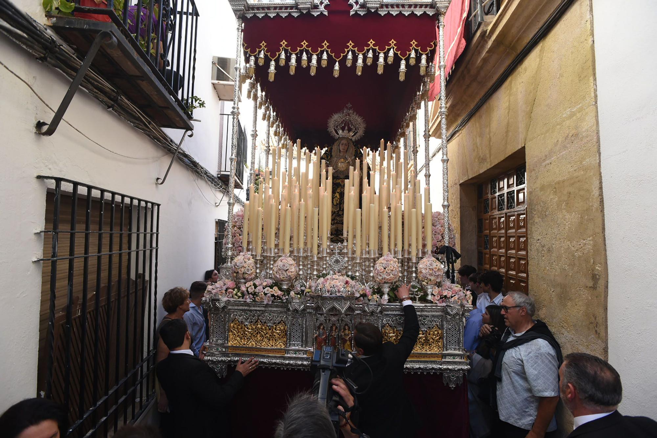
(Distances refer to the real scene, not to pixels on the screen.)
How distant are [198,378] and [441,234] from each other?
7.55 feet

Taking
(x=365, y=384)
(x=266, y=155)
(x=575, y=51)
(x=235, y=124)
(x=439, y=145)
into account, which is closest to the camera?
(x=365, y=384)

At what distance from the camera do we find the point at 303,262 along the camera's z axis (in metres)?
3.25

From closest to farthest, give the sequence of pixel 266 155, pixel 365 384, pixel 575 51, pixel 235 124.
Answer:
pixel 365 384
pixel 575 51
pixel 235 124
pixel 266 155

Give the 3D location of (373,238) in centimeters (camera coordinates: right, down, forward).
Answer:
(39, 17, 312)

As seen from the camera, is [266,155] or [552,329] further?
[266,155]

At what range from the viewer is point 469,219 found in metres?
5.17

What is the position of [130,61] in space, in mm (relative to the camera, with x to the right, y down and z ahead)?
(-1294, -1032, 2326)

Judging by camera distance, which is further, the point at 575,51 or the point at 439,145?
the point at 439,145

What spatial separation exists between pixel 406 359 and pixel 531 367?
80 centimetres

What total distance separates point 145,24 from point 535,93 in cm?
347

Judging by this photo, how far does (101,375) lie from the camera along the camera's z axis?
9.71 ft

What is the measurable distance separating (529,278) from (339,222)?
6.69 feet

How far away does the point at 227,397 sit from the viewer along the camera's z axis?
2314mm

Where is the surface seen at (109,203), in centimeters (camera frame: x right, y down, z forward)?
(-194, -14, 315)

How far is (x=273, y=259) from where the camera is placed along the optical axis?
3.31m

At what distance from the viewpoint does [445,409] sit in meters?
2.77

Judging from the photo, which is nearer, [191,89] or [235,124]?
[235,124]

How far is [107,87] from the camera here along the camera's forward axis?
2.52m

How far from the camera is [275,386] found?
2881mm

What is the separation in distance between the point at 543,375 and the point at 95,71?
3.61 metres

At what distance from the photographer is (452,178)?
580 centimetres

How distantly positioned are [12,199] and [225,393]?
1.63 meters
